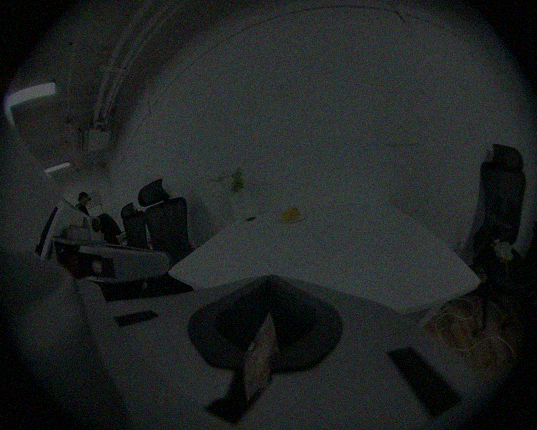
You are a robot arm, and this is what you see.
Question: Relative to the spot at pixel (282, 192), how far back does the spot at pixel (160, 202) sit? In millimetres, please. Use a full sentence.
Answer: Along the optical axis, the spot at pixel (160, 202) is offset behind the spot at pixel (282, 192) by 199 mm.

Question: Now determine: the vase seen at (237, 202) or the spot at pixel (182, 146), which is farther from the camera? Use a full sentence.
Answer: Between the vase seen at (237, 202) and the spot at pixel (182, 146), the one lying at greater depth is the spot at pixel (182, 146).

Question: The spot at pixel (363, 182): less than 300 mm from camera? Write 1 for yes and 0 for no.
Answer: 0

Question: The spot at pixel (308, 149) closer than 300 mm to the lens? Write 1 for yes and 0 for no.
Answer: 0

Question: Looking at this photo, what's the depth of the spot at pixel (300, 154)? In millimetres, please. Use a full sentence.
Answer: The depth of the spot at pixel (300, 154) is 659 mm.

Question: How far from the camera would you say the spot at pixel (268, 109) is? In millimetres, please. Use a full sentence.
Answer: The distance from the camera to the spot at pixel (268, 109) is 620 mm.

